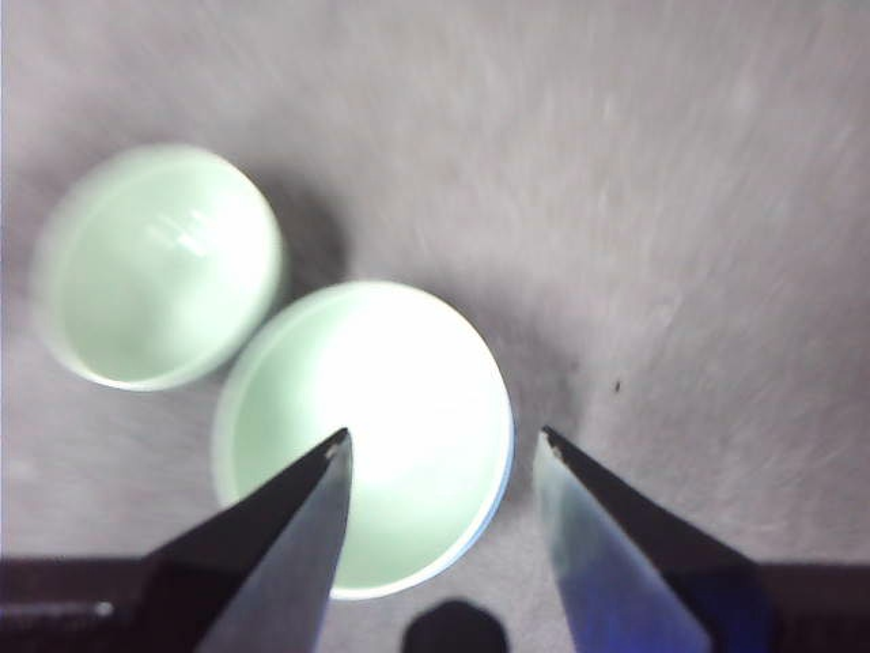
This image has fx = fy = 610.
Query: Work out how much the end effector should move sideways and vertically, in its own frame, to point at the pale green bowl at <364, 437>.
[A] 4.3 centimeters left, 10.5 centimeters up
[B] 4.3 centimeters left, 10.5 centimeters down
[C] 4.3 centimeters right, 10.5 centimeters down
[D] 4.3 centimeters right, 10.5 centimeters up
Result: B
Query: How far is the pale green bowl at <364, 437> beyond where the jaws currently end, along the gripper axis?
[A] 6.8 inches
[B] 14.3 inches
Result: A
